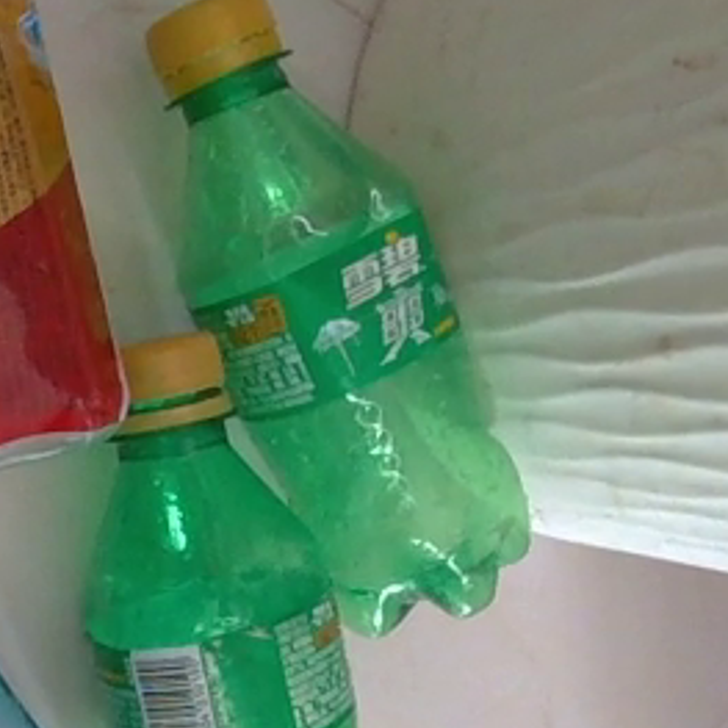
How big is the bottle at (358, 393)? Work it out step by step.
Real size ≈ 15.6 cm
Edges: (202, 2), (445, 611)
Size in pixels = sqrt((445 - 202)^2 + (611 - 2)^2) = 656 px
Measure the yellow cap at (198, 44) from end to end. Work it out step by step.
Real size ≈ 2.9 cm
Edges: (153, 65), (270, 13)
Size in pixels = sqrt((270 - 153)^2 + (65 - 13)^2) = 128 px
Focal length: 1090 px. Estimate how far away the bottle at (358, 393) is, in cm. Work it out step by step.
Distance = focal length * real size / size in pixels = 1090 * 15.6 / 656 = 25.9 cm
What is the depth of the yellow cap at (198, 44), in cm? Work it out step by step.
Distance = focal length * real size / size in pixels = 1090 * 2.9 / 128 = 24.7 cm
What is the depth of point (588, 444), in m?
0.273
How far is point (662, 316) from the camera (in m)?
0.234
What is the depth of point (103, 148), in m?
0.274
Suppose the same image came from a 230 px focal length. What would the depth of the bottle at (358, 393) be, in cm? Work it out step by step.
Distance = focal length * real size / size in pixels = 230 * 15.6 / 656 = 5.5 cm
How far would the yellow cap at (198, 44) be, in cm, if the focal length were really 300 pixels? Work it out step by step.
Distance = focal length * real size / size in pixels = 300 * 2.9 / 128 = 6.8 cm
